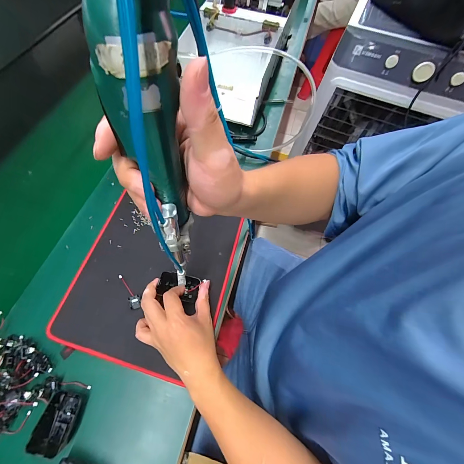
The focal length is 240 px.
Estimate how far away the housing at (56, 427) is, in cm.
32.9
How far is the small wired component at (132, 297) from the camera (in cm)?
42.1
